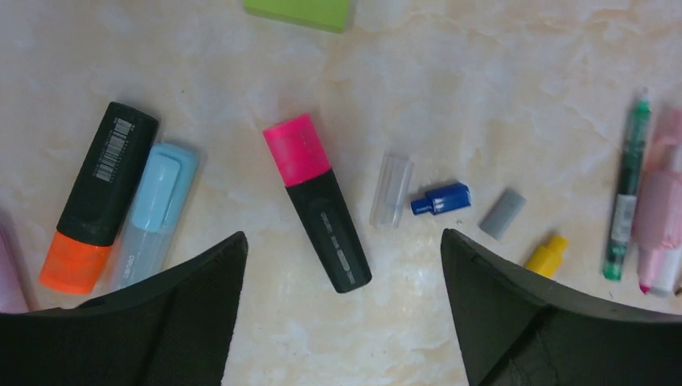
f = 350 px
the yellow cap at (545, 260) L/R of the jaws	right
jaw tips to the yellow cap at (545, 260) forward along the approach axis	0.027 metres
